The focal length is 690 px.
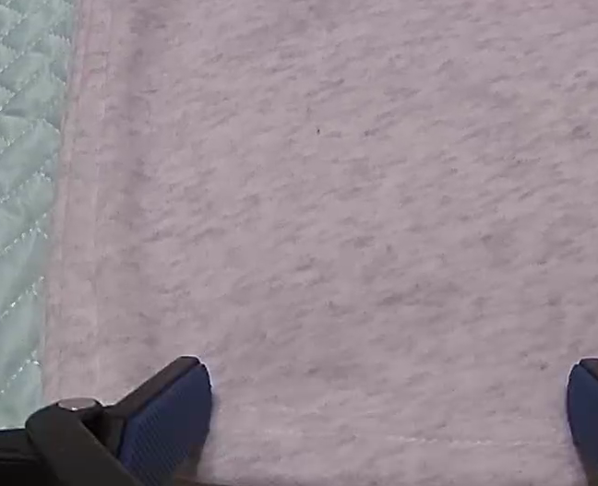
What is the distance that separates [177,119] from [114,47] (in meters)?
0.040

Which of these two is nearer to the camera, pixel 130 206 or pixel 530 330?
pixel 530 330

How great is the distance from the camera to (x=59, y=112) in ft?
0.730

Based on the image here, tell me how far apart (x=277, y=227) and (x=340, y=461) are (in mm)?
64

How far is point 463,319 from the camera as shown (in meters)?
0.160

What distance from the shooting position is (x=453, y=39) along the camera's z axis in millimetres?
201

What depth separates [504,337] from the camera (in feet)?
0.514

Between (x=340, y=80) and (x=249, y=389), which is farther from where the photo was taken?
(x=340, y=80)

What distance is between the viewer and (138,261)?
0.593ft

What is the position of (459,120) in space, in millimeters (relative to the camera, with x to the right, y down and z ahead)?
(44, -34, 187)

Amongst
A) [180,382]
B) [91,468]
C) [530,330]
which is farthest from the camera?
[530,330]

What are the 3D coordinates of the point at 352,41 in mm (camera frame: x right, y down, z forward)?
(16, -63, 207)

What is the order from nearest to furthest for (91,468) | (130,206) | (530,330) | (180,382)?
(91,468) < (180,382) < (530,330) < (130,206)

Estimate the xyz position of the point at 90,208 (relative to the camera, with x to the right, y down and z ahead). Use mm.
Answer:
(-59, -9, 188)

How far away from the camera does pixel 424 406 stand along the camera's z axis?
0.500 ft

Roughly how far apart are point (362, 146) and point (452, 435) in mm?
83

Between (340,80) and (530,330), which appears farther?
(340,80)

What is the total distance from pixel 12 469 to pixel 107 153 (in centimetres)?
12.3

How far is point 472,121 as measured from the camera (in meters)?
0.186

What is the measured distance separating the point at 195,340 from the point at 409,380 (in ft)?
0.175

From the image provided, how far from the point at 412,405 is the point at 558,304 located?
0.043 m

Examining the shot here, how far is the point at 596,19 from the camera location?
19.6cm

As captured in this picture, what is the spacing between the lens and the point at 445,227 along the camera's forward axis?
0.172 metres
